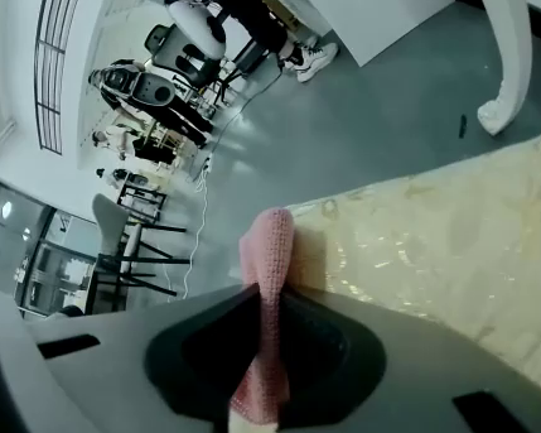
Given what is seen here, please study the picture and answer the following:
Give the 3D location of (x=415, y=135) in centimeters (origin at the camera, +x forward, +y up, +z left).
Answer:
(43.7, 22.3, -42.2)

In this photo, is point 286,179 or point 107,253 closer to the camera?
point 286,179

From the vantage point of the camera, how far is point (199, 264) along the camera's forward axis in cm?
125.2

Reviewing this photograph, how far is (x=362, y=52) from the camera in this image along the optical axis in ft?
1.891

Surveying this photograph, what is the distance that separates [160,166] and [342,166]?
3.866 meters

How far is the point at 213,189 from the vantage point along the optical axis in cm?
144.7

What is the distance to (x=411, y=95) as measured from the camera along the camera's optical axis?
453 millimetres

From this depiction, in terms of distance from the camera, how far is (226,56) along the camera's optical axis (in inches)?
64.64

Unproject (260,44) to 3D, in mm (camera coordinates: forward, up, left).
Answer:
(755, 885, 57)

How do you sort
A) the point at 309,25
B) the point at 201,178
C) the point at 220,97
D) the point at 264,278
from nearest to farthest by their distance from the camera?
the point at 264,278, the point at 309,25, the point at 201,178, the point at 220,97

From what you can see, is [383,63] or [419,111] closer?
[419,111]

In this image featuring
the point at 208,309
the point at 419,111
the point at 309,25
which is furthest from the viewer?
the point at 309,25

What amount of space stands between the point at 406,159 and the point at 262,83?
143.7 cm

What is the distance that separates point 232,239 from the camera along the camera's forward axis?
1.033 meters

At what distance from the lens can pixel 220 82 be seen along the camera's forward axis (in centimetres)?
206.1

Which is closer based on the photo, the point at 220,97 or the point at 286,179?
the point at 286,179

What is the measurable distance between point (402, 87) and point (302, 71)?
0.605 m

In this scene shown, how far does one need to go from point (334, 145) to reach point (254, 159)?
56.9 centimetres

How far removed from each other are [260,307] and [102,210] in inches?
56.29

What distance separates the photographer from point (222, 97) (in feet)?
6.542

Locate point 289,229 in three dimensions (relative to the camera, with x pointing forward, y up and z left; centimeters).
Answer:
(10.4, -0.7, -1.0)

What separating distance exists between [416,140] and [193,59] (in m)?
2.254

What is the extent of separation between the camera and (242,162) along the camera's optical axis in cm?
121.5
